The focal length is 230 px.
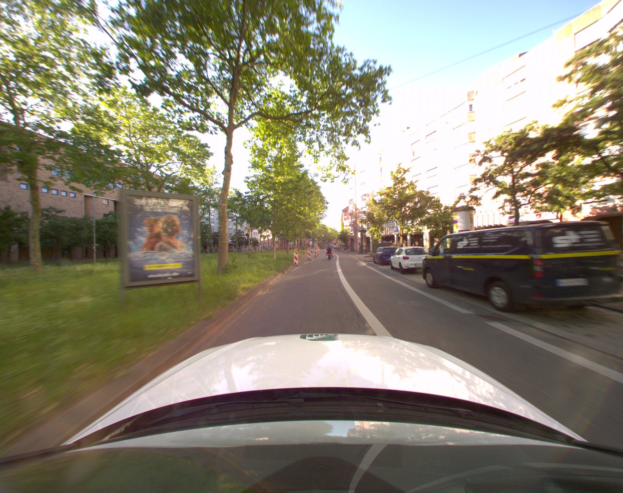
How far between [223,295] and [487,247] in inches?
265

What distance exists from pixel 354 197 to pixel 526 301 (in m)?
52.9

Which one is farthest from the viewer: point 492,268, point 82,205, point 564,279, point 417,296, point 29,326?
point 82,205

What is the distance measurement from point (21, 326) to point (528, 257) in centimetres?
893

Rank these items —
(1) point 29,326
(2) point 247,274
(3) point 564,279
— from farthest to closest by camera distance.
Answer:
(2) point 247,274
(3) point 564,279
(1) point 29,326

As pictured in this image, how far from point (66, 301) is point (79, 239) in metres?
33.6

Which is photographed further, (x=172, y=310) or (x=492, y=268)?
(x=492, y=268)

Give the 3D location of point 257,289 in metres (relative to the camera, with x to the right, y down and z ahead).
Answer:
(-1.91, 1.42, 7.62)

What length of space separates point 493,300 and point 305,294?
197 inches

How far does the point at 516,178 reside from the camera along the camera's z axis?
1528cm

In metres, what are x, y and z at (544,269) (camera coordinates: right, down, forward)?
(4.46, 0.47, 4.56)

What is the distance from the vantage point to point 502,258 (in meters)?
5.24

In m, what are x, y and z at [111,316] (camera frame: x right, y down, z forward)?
(-3.37, 1.16, 3.84)

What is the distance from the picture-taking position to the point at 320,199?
40270 millimetres

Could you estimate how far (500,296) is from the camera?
17.3ft

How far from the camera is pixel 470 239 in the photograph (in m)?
6.34

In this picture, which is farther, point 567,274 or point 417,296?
point 417,296

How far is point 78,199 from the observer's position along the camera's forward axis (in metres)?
42.8

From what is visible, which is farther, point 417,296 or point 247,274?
point 247,274

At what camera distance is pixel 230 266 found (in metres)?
9.22

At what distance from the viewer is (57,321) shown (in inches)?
164

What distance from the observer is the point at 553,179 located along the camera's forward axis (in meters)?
12.5

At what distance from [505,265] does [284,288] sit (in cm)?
650
